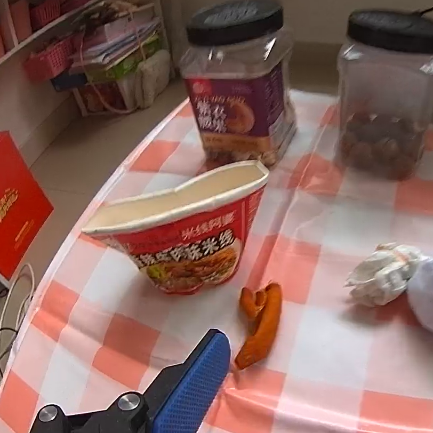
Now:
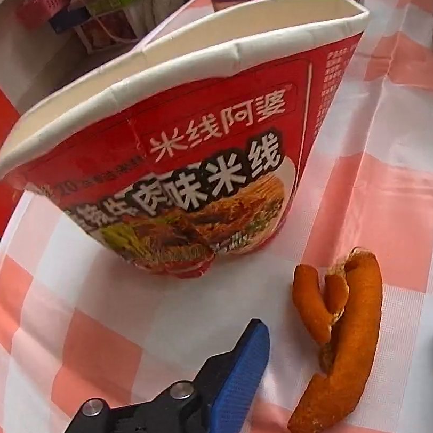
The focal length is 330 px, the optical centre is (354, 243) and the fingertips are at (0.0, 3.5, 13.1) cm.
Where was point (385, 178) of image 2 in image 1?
[290, 247]
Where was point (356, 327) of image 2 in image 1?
[268, 314]
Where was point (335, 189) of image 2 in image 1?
[264, 250]
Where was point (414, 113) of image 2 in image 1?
[312, 209]
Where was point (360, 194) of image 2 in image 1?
[275, 255]
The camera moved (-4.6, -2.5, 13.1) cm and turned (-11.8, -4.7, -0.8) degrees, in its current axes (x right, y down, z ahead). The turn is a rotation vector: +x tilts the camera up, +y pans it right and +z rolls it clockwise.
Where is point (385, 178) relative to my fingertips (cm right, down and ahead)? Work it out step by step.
Same point in image 1: (290, 247)
Lens distortion: small
Without the rotation = (290, 247) rotated by (11.8, 4.7, 0.8) degrees = (317, 178)
Shift in x = 317 − 385 = -68 px
Pixels from centre = 317 − 354 = -37 px
Depth = (focal length × move right − pixels from centre × move ahead) ÷ shift = (330 × (-4.6) − (-37) × 13.1) ÷ (-68) = (-1518 − (-484.7)) ÷ (-68) = -1033.3 ÷ (-68) = 15.2 cm
Right of the camera = (x − centre x) × depth ÷ focal length = (385 − 354) × 15.2 ÷ 330 = 1.4 cm
Down from the camera = (y − centre y) × depth ÷ focal length = (178 − 243) × 15.2 ÷ 330 = -3.0 cm
Offset = (right, down, depth) − fingertips = (1.4, -3.0, 15.2) − (0.0, 3.5, 13.1) = (1.4, -6.5, 2.1) cm
Is that point where the fingertips would close? no
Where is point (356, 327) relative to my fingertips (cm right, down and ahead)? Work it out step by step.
Same point in image 1: (268, 314)
Lens distortion: small
Without the rotation = (268, 314) rotated by (11.8, 4.7, 0.8) degrees = (298, 243)
Shift in y = 243 − 327 = -84 px
Pixels from centre = 243 − 243 = 0 px
Depth = (focal length × move down − pixels from centre × move ahead) ÷ shift = (330 × (-2.5) − 0 × 13.1) ÷ (-84) = (-825 − 0) ÷ (-84) = -825 ÷ (-84) = 9.8 cm
Right of the camera = (x − centre x) × depth ÷ focal length = (356 − 354) × 9.8 ÷ 330 = 0.1 cm
Down from the camera = (y − centre y) × depth ÷ focal length = (327 − 243) × 9.8 ÷ 330 = 2.5 cm
Offset = (right, down, depth) − fingertips = (0.1, 2.5, 9.8) − (0.0, 3.5, 13.1) = (0.1, -1.0, -3.3) cm
Is that point where the fingertips would close? maybe
